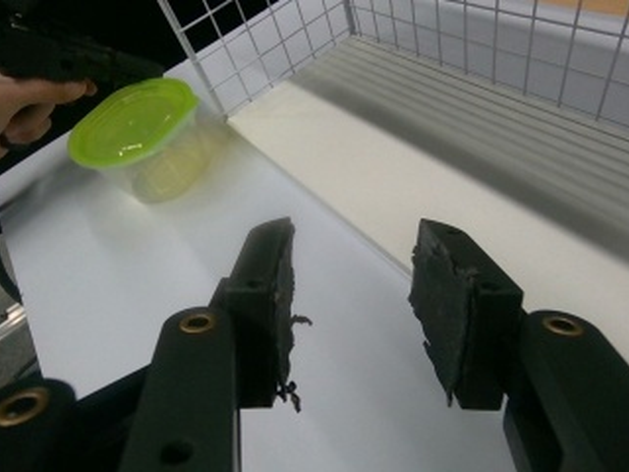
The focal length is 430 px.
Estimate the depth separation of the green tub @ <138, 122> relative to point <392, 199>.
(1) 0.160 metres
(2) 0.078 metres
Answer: (2) 0.078 metres
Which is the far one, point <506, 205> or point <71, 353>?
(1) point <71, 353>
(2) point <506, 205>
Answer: (1) point <71, 353>
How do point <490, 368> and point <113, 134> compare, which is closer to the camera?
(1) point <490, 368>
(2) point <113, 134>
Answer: (1) point <490, 368>
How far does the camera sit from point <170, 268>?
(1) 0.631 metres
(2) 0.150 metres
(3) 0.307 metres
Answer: (3) 0.307 metres
